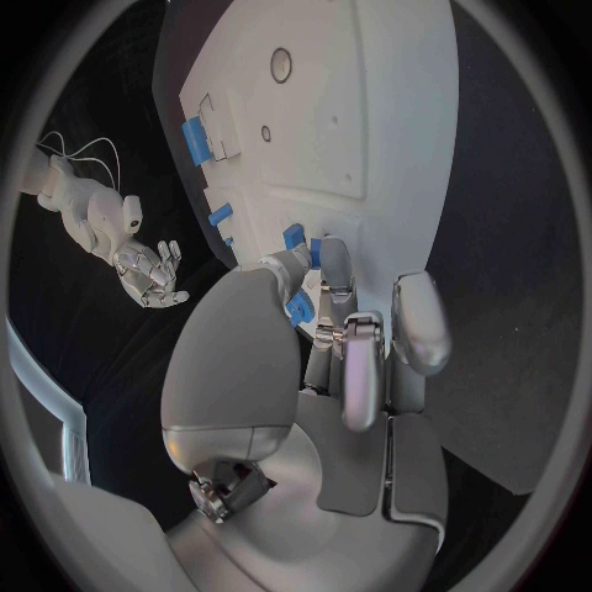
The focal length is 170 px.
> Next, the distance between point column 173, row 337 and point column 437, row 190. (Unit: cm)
The straight-line distance between point column 173, row 337 and point column 437, row 190 is 113.4 cm.
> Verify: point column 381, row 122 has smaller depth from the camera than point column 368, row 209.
yes
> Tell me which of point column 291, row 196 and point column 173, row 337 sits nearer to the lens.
Looking at point column 291, row 196 and point column 173, row 337, what sits nearer the lens is point column 291, row 196.
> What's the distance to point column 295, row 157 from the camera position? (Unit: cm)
In camera coordinates, point column 295, row 157 has a depth of 11.8 cm.
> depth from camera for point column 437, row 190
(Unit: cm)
From where the picture was taken, point column 437, row 190 is about 6.8 cm away.
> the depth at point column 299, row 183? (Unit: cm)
Relative to the camera, point column 299, row 183 sits at a depth of 13.1 cm.
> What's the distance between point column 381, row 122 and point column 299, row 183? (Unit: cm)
The direct distance between point column 381, row 122 and point column 299, row 183 works out to 7.8 cm.
